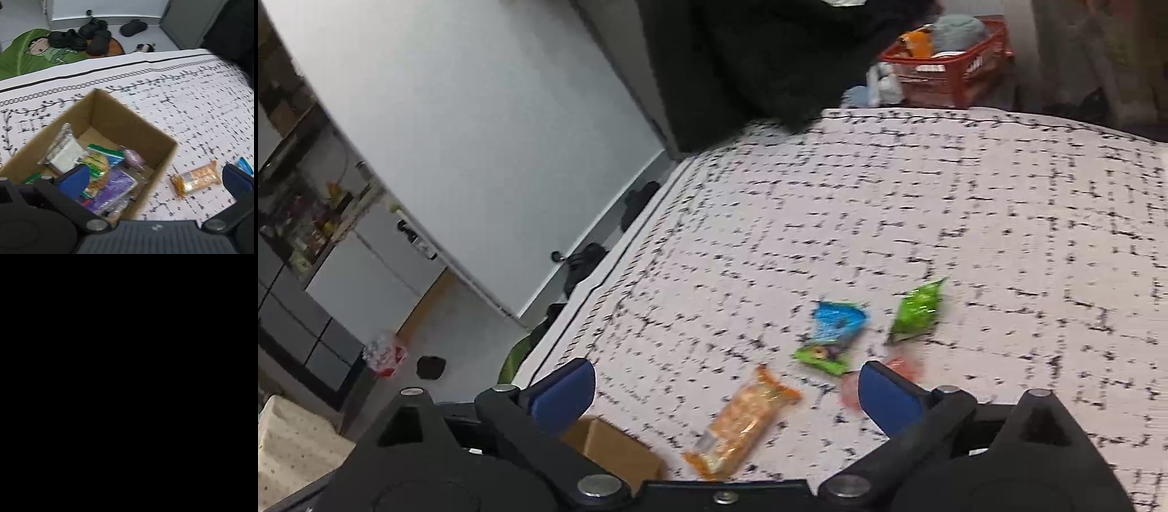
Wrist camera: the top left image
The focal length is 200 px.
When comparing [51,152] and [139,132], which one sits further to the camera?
[139,132]

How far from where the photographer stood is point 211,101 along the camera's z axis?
0.472m

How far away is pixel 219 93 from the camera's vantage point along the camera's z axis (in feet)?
1.622

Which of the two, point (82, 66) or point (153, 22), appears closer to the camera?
point (82, 66)

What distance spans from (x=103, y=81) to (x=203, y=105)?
9.40 inches

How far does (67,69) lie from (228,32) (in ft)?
1.623

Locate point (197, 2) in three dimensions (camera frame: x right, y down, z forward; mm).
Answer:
(466, -874, 1160)

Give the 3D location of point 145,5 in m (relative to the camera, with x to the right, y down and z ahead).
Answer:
(0.112, -0.924, 1.351)

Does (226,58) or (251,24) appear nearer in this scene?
(251,24)

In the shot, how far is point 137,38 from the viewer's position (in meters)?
1.373

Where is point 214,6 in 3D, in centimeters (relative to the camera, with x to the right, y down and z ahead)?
(54.3, -77.8, 105.2)

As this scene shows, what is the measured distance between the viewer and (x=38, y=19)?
121.7 cm

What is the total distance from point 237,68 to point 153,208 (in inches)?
21.23

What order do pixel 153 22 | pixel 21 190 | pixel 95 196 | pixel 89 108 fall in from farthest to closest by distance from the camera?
pixel 153 22
pixel 89 108
pixel 95 196
pixel 21 190

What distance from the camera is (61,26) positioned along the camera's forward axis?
3.939ft

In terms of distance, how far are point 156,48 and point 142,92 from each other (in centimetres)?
104.5

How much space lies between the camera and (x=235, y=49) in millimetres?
536

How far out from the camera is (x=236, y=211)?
0.064 m

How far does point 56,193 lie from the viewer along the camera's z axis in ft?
0.275

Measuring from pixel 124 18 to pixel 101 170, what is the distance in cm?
141.3

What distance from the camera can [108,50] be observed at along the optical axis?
1.193 meters

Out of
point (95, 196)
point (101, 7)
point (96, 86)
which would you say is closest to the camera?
point (95, 196)

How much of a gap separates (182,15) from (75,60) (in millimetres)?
868
